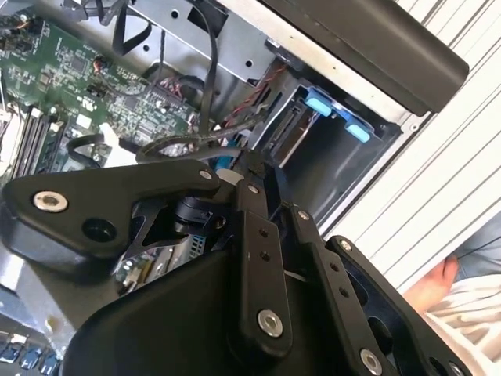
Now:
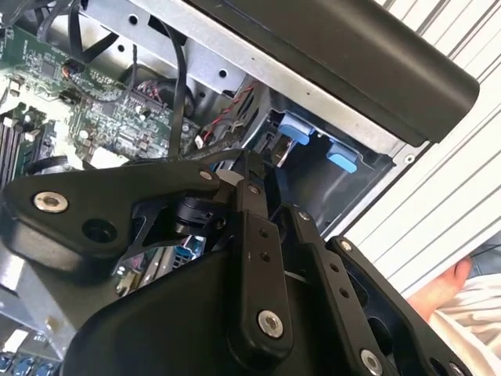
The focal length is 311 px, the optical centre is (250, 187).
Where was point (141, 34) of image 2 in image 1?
[181, 28]
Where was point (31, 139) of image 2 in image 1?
[56, 130]
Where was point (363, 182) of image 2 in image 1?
[373, 153]
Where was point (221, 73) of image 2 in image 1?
[248, 63]
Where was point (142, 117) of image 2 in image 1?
[163, 110]
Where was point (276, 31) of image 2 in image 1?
[312, 15]
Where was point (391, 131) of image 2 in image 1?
[399, 103]
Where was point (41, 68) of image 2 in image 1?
[72, 64]
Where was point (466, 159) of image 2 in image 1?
[452, 157]
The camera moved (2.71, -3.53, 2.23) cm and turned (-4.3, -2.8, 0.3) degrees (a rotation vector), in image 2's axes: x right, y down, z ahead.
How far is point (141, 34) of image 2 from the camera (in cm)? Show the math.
In image 1: (181, 28)
Lens distortion: small
Without the rotation = (181, 28) rotated by (4.3, 2.8, -0.3) degrees = (193, -1)
Parallax in x = 193 - 141 = 52 px
Pixels from centre = 193 - 250 = -57 px
Depth = (focal length · move right - pixels from centre · move ahead) / parallax = (311 · 2.71 - (-57) · 2.23) / 52 = (842.81 - (-127.11)) / 52 = 969.92 / 52 = 18.7 cm
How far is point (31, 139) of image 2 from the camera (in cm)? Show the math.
In image 1: (56, 130)
Lens distortion: small
Without the rotation = (56, 130) rotated by (4.3, 2.8, -0.3) degrees = (73, 108)
Parallax in x = 73 - 31 = 42 px
Pixels from centre = 73 - 250 = -177 px
Depth = (focal length · move right - pixels from centre · move ahead) / parallax = (311 · 2.71 - (-177) · 2.23) / 42 = (842.81 - (-394.71)) / 42 = 1237.52 / 42 = 29.5 cm
